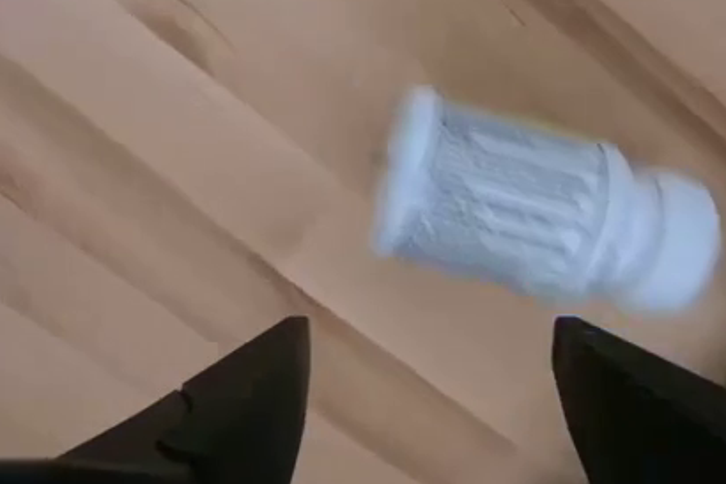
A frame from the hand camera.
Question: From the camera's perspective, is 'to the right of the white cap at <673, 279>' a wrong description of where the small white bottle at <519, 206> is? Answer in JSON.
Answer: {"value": "yes"}

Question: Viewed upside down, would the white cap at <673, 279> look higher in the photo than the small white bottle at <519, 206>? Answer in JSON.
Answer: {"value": "yes"}

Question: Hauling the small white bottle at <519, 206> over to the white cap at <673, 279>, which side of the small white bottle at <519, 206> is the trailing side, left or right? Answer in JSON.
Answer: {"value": "left"}

